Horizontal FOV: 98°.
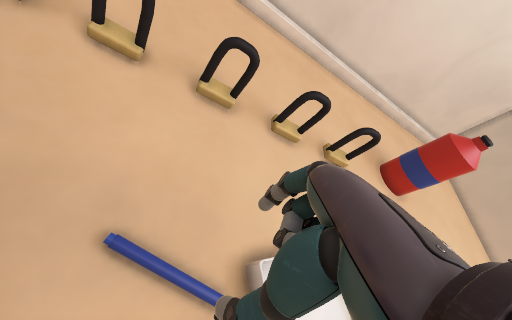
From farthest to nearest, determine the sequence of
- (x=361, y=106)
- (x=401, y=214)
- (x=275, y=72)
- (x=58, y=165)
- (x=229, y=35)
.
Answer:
(x=361, y=106) → (x=275, y=72) → (x=229, y=35) → (x=58, y=165) → (x=401, y=214)

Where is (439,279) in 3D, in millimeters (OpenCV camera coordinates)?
(52, 34, 63)

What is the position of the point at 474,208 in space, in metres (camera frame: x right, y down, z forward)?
(1.313, 0.292, 1.343)

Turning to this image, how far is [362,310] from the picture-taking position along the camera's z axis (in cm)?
6.8

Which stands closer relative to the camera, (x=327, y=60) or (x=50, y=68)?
(x=50, y=68)

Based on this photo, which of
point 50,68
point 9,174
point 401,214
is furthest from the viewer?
point 50,68

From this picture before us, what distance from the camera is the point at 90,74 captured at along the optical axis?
1.367 ft

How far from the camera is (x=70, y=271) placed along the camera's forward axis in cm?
28.1

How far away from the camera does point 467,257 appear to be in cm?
105.0

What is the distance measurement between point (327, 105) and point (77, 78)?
1.752 ft

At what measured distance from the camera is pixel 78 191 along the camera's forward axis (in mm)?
324

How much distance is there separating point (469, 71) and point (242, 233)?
4.911ft

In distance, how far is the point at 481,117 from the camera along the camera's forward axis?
1.425 m

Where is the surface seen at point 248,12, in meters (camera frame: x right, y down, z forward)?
(-0.031, -0.619, 0.938)

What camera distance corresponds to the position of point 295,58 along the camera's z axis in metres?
0.992

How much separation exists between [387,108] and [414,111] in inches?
8.83

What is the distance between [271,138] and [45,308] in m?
0.526

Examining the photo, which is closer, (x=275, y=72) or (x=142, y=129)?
(x=142, y=129)

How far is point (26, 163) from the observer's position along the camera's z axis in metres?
0.305

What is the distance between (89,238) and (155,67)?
0.381 meters

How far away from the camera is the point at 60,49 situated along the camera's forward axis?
16.00 inches

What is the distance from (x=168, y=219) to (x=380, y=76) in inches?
51.78

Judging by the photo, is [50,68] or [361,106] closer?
[50,68]
